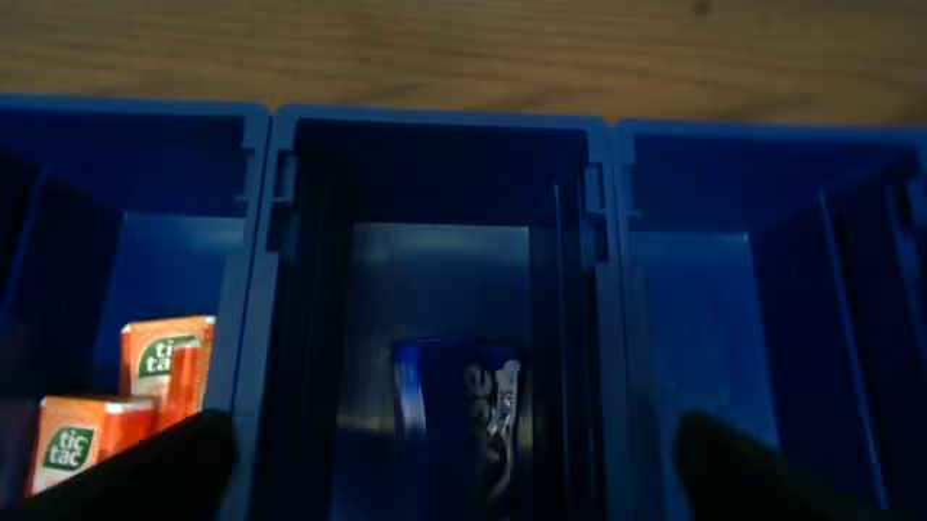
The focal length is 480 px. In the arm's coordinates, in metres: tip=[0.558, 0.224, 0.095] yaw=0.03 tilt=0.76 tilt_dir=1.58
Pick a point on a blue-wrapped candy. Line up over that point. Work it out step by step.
Blue-wrapped candy: at (467, 413)
Spot straight below the gripper: (457, 404)
Gap right in the image ≈ 0.004 m
Gap up in the image ≈ -0.003 m
Image right, in the arm's axes = (cos(yaw), sin(yaw)) = (cos(0.03), sin(0.03)) = (1.000, 0.030)
Image up, in the arm's axes = (-sin(yaw), cos(yaw)) = (-0.030, 1.000)
Move = gap right × image right + gap up × image up = 0.004 × (1.000, 0.030) + (-0.003) × (-0.030, 1.000) = (0.004, -0.003) m
Goal = tip + move = (0.558, 0.224) + (0.004, -0.003) = (0.562, 0.221) m
Distance to move = √(0.004² + (-0.003)²) = 0.005 m
Lined up already (within 0.02 m)? 0.005 < 0.02, so yes
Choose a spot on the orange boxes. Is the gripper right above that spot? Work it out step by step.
Orange boxes: at (161, 361)
Spot straight below the gripper: (457, 404)
Gap right in the image ≈ -0.111 m
Gap up in the image ≈ 0.012 m
Image right, in the arm's axes = (cos(yaw), sin(yaw)) = (cos(0.03), sin(0.03)) = (1.000, 0.030)
Image up, in the arm's axes = (-sin(yaw), cos(yaw)) = (-0.030, 1.000)
Move = gap right × image right + gap up × image up = -0.111 × (1.000, 0.030) + 0.012 × (-0.030, 1.000) = (-0.111, 0.009) m
Goal = tip + move = (0.558, 0.224) + (-0.111, 0.009) = (0.447, 0.233) m
Distance to move = √((-0.111)² + 0.009²) = 0.111 m
Lined up (within 0.02 m)? 0.111 ≥ 0.02, so no
